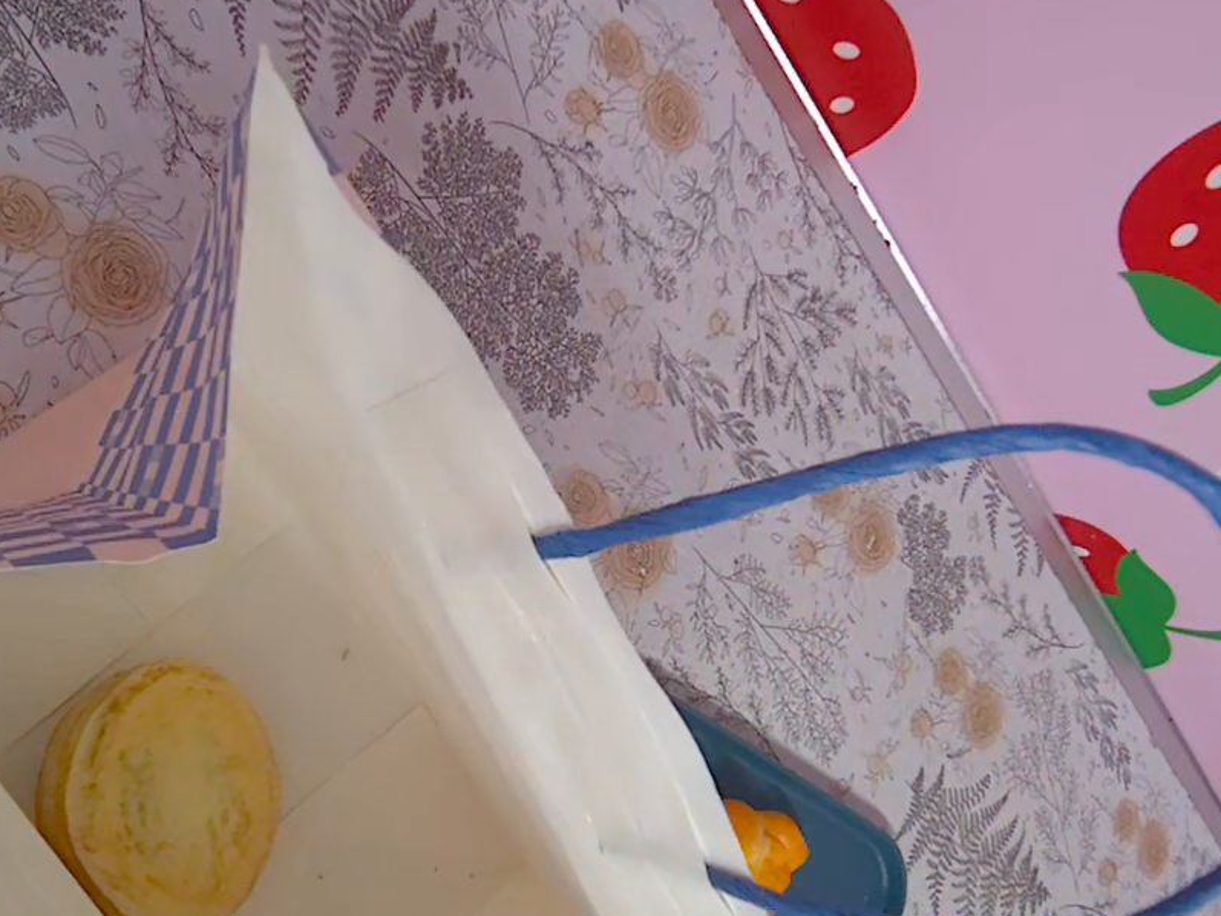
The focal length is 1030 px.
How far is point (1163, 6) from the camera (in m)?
0.46
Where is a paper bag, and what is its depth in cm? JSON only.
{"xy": [448, 883], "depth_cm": 47.1}
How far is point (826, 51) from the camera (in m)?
0.58
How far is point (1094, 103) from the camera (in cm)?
50.2
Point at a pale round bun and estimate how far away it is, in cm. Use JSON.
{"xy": [163, 774], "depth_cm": 36.6}
